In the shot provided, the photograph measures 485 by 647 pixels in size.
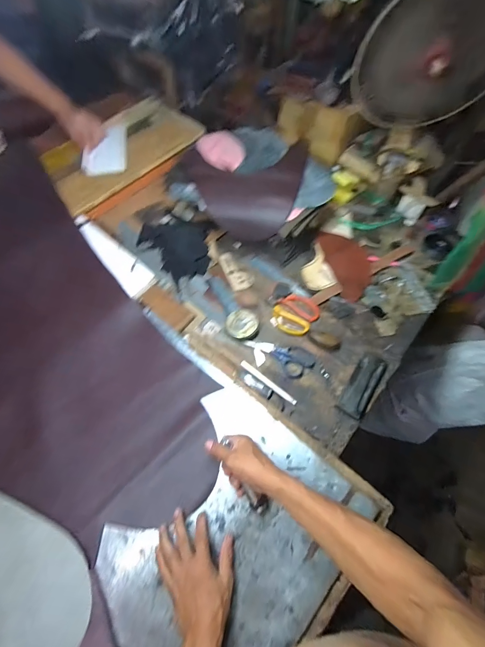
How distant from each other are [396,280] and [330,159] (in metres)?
0.480

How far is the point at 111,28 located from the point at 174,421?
1696 millimetres

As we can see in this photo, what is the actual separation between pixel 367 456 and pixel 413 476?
0.648 ft

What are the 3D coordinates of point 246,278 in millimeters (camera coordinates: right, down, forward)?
(10, -118, 828)

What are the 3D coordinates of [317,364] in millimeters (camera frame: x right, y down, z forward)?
(164, 89, 695)

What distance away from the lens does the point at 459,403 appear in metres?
1.034

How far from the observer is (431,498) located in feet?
4.359

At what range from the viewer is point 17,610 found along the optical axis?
48.0cm

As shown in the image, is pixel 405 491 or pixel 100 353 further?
pixel 405 491

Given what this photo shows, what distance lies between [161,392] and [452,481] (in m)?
1.343

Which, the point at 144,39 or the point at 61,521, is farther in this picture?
the point at 144,39

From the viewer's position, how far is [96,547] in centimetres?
52.1

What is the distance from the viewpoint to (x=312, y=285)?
825mm

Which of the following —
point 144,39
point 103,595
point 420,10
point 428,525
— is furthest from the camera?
point 428,525

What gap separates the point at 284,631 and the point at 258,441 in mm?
266

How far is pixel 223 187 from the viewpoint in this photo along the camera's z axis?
2.730ft

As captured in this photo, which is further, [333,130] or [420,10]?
[333,130]

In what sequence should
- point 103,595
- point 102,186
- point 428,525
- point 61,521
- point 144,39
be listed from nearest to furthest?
point 103,595, point 61,521, point 102,186, point 144,39, point 428,525

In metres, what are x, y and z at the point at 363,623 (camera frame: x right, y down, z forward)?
(0.189, 0.470, 0.499)

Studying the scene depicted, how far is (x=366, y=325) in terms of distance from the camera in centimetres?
76.5

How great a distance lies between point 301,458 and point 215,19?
1440 mm

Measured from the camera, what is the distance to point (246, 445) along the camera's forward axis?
532 mm

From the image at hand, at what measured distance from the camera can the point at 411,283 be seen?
2.657 ft
